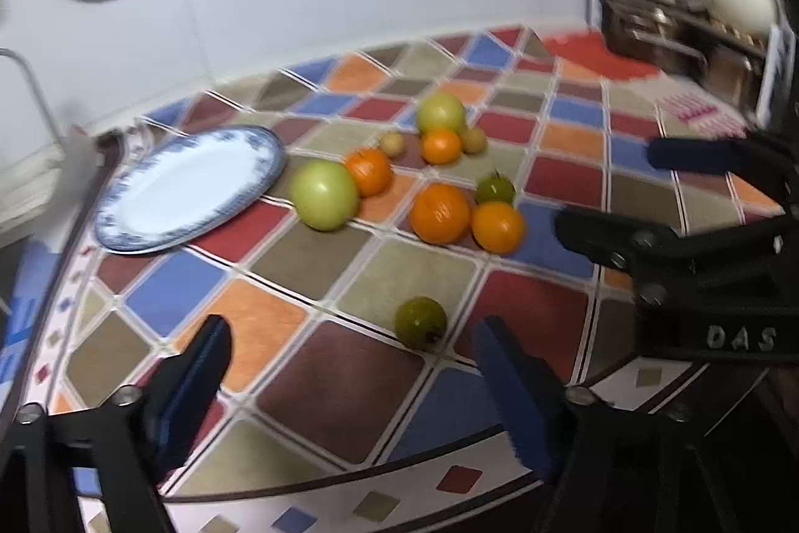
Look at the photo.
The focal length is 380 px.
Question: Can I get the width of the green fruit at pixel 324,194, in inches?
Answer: 1.8 in or so.

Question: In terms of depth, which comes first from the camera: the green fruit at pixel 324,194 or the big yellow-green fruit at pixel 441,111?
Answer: That would be the green fruit.

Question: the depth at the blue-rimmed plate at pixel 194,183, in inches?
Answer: Roughly 14.6 in.

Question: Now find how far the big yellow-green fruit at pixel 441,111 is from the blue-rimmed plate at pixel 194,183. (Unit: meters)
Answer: Looks like 0.257 m.

